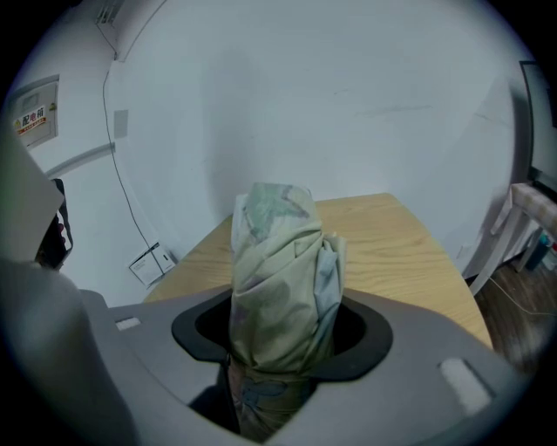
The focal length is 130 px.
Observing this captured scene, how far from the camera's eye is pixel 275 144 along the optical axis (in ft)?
1.160

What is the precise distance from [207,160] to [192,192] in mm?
198

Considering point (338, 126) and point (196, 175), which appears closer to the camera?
point (338, 126)

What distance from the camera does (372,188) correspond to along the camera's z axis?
32.9 centimetres

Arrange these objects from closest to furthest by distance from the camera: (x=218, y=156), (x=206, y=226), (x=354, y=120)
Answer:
(x=354, y=120)
(x=218, y=156)
(x=206, y=226)

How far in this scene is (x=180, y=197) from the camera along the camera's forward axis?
1.960 feet

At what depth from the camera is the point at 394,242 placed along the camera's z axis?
7.14 inches

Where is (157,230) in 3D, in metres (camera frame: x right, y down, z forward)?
(-1.019, 0.068, 0.878)

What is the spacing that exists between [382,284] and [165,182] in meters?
0.933

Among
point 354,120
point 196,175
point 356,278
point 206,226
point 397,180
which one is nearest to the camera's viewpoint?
point 356,278

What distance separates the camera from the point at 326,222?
290mm

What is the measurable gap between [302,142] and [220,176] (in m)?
0.322

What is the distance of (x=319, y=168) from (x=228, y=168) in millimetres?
314

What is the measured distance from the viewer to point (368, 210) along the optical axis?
279 mm

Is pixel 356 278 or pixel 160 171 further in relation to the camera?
pixel 160 171

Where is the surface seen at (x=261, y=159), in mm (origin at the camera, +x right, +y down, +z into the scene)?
(-52, -201, 390)

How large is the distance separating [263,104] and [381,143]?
1.119 feet

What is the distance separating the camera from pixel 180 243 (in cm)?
84.5

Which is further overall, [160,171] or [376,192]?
[160,171]

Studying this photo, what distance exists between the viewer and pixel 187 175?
51.3 centimetres

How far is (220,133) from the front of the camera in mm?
379

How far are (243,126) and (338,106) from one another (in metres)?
0.279

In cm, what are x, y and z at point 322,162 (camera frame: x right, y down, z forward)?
(12.3, -17.0, 34.3)
